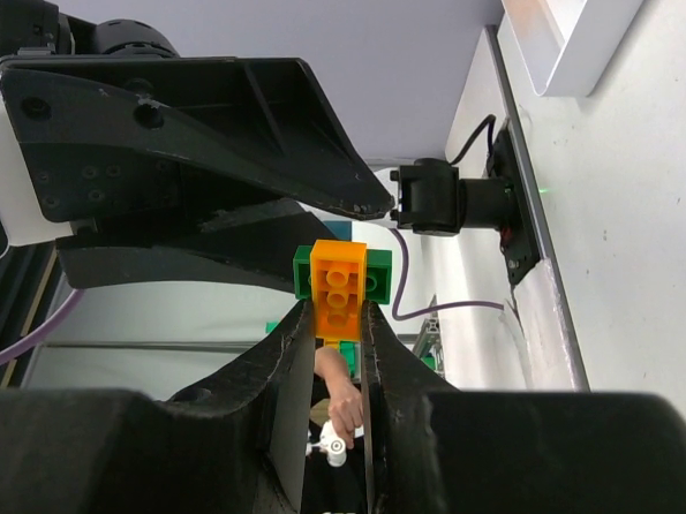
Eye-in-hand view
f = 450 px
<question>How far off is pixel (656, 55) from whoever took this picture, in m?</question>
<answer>Approximately 0.306 meters.</answer>
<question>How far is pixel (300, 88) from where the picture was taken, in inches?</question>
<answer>It's about 7.0 inches away.</answer>
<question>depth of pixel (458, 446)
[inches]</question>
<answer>Its depth is about 1.2 inches.</answer>
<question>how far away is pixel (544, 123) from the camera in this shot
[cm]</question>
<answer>Pixel (544, 123) sits about 48.3 centimeters away.</answer>
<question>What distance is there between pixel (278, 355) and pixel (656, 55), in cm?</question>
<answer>Around 35.4 centimeters, point to point.</answer>
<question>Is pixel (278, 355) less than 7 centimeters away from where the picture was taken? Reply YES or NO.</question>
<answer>NO</answer>
